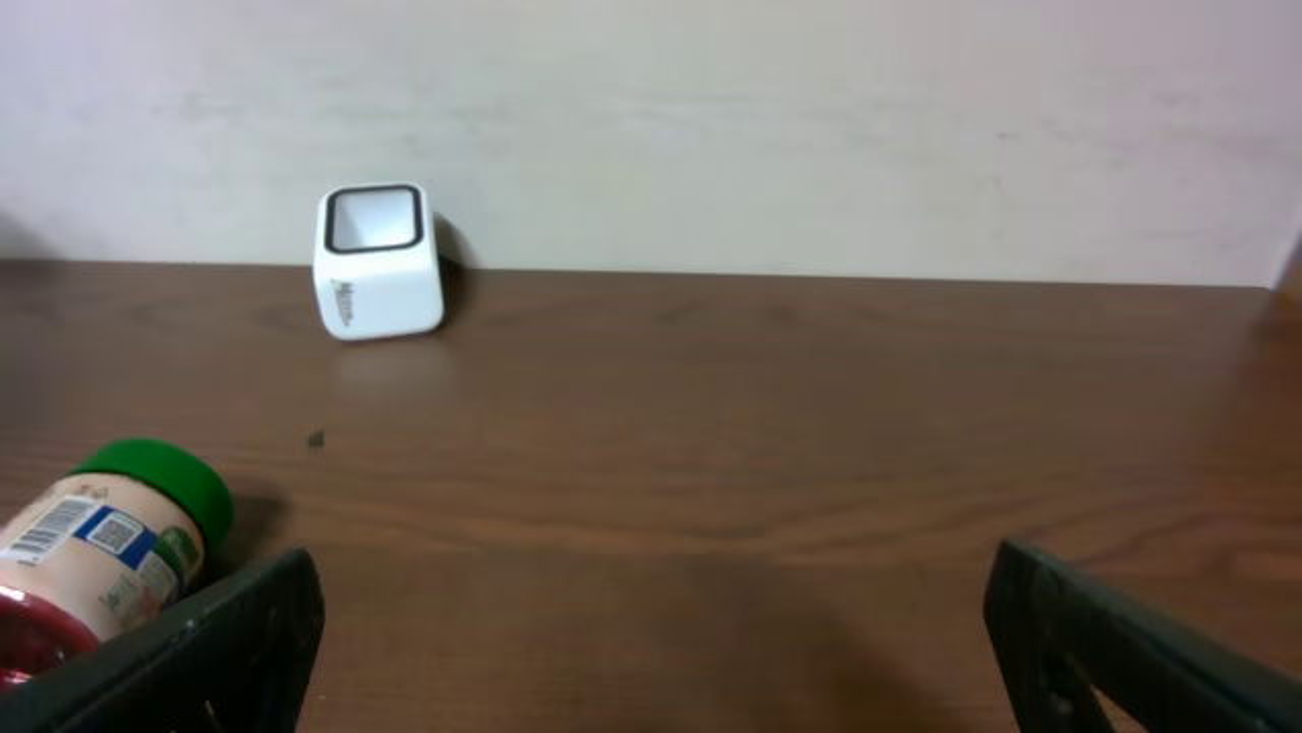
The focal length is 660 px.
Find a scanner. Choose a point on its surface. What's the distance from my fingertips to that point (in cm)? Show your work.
Where the fingertips would meet: pixel (643, 606), depth ≈ 9.5 cm
Scanner: pixel (377, 259), depth ≈ 47.5 cm
Ahead = object depth − fingertip depth = 47.5 − 9.5 = 38.0 cm
Right of the fingertips ≈ -19.3 cm
Down from the fingertips ≈ -11.0 cm
Straight-line distance = √(ahead² + right² + down²) = √(38.0² + (-19.3)² + (-11.0)²) = 44.0 cm
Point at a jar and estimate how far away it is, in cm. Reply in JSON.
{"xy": [102, 540], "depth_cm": 24.4}
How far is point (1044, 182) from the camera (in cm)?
54.6
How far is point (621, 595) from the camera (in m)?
0.294
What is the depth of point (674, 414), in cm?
41.4
